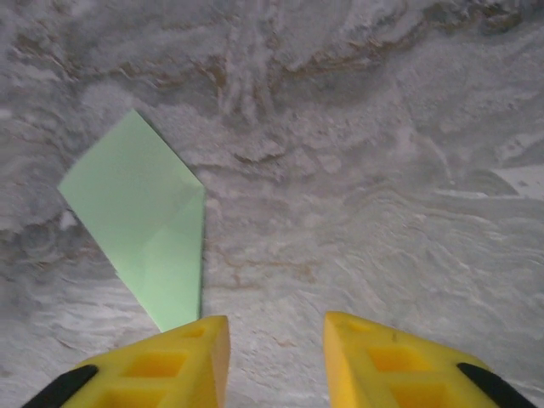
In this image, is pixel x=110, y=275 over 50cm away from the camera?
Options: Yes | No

No

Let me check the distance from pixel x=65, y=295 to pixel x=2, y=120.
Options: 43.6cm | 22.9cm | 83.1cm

22.9cm

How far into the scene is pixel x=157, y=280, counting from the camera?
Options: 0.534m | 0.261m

0.261m

